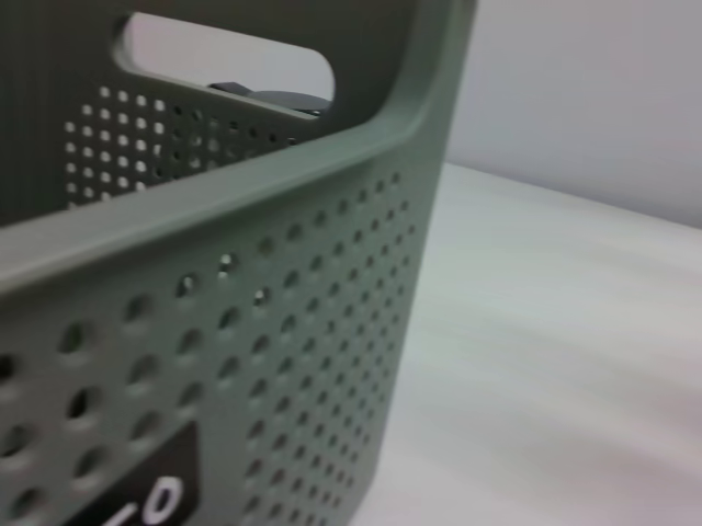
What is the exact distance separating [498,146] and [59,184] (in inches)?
19.33

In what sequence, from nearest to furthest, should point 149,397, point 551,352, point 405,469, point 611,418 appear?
1. point 149,397
2. point 405,469
3. point 611,418
4. point 551,352

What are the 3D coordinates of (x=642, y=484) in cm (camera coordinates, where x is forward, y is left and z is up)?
(29.1, -12.9, -9.4)

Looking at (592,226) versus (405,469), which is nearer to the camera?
(405,469)

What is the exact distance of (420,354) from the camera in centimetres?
36.4

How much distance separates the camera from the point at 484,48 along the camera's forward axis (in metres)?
0.682

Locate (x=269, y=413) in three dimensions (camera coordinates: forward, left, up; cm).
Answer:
(14.1, 1.6, -3.1)

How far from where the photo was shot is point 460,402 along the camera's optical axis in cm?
32.8

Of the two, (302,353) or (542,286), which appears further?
(542,286)

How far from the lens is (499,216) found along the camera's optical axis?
58.8cm

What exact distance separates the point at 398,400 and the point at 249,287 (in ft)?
0.715

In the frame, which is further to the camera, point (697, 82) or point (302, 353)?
point (697, 82)

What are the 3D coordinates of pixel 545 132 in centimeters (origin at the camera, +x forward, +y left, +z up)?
(68.3, -20.5, 13.8)

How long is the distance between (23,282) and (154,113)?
0.249 m

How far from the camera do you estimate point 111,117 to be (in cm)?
31.1

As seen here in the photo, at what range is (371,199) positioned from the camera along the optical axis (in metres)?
0.158

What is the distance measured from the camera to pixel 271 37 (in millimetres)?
259

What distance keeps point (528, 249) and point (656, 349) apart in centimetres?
14.4

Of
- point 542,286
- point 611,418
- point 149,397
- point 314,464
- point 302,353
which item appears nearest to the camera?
point 149,397

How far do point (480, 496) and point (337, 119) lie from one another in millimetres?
161

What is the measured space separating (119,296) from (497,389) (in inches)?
11.09

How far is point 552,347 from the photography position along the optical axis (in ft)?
1.275

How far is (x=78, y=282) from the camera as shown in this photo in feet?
0.269
